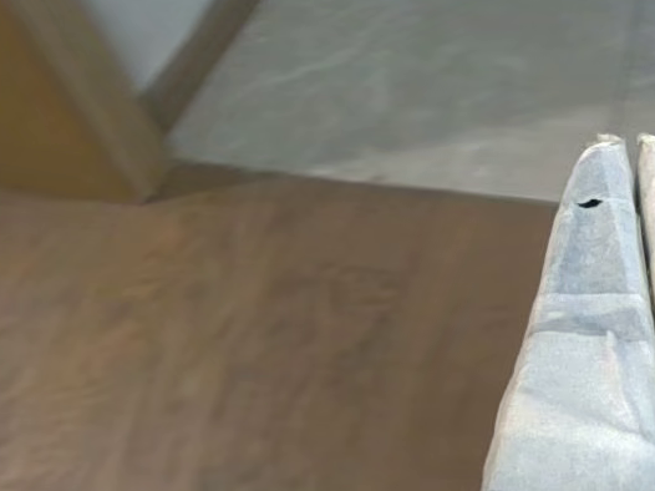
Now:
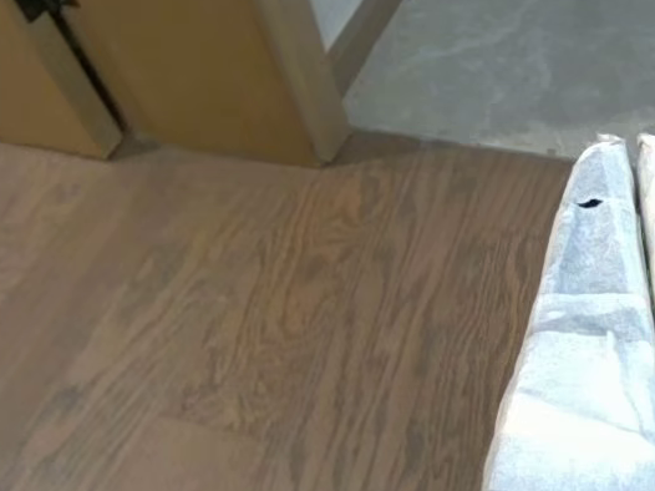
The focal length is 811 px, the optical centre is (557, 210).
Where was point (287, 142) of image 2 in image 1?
[101, 179]
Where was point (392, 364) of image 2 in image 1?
[191, 408]
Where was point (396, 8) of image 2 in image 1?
[240, 32]
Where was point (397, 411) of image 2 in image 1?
[190, 459]
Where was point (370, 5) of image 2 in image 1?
[205, 31]
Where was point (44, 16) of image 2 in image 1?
out of view
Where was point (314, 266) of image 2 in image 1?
[122, 307]
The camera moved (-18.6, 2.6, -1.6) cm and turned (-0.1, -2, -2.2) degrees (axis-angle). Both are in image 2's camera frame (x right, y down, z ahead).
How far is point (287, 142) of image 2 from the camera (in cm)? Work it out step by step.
Same point in image 1: (101, 179)
Lens distortion: small
Corrected for the turn = (101, 179) rotated by (0.1, 2, 2.2) degrees = (139, 162)
Disparity in x = 139 - 287 = -148 px
Pixels from centre = 139 - 557 = -418 px
Depth = (focal length * move right - pixels from centre * move ahead) / disparity = (811 * (-18.6) - (-418) * (-1.6)) / (-148) = (-15084.6 - 668.8) / (-148) = -15753.4 / (-148) = 106.4 cm
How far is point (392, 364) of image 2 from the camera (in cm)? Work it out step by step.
Same point in image 1: (191, 408)
Lens distortion: small
Corrected for the turn = (191, 408) rotated by (0.1, 2, 2.2) degrees = (218, 390)
Disparity in x = 218 - 392 = -174 px
Pixels from centre = 218 - 557 = -339 px
Depth = (focal length * move right - pixels from centre * move ahead) / disparity = (811 * (-18.6) - (-339) * (-1.6)) / (-174) = (-15084.6 - 542.4) / (-174) = -15627 / (-174) = 89.8 cm
